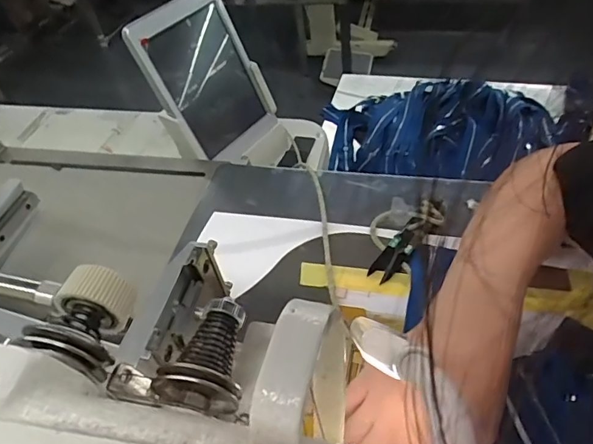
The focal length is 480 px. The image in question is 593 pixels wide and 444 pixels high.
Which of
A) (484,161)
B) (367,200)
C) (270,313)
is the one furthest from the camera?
(484,161)

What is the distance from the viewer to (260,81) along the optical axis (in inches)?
27.69

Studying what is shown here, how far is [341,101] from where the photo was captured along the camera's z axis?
1.167 meters

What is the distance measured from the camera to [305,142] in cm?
74.9

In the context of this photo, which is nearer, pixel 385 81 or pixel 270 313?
pixel 270 313

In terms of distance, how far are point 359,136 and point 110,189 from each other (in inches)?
22.33

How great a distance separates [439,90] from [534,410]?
0.691 m

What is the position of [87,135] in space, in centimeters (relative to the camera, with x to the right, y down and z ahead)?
(-36.3, -15.1, 85.6)

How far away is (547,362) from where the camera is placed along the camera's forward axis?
34.5cm

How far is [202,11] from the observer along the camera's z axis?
1.962ft

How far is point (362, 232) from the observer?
0.455 metres

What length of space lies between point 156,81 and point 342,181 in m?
0.273

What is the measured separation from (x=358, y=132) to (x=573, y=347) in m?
0.695

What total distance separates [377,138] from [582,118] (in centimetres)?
39.7

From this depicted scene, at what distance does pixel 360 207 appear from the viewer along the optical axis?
1.583 ft

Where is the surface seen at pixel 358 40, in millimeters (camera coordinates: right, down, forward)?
(291, -846, 2218)

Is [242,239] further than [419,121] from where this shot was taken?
No

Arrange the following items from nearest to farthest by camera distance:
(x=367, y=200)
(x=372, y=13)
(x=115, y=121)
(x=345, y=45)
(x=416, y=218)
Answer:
(x=416, y=218), (x=367, y=200), (x=115, y=121), (x=345, y=45), (x=372, y=13)

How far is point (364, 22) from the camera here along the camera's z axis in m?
2.572

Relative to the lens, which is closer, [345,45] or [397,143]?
[397,143]

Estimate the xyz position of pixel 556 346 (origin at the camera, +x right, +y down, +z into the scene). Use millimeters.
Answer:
(199, 95, 353)

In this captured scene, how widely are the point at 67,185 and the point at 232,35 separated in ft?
0.946

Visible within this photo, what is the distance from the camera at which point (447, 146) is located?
80.9 centimetres
